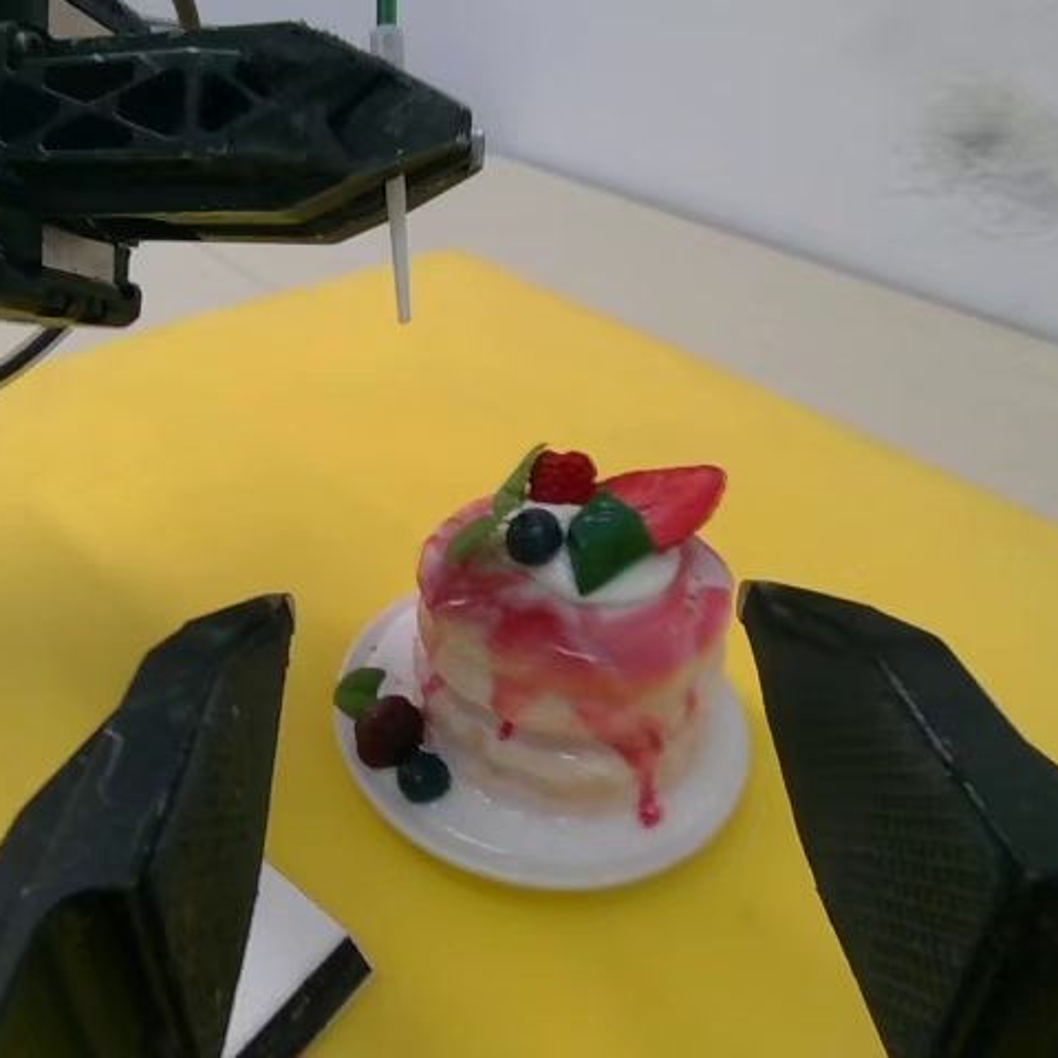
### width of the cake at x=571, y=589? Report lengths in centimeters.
7.9 centimeters.

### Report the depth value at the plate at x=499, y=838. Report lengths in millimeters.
221 millimeters.

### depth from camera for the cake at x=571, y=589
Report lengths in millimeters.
209 millimeters.

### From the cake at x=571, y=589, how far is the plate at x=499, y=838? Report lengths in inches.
2.7 inches.

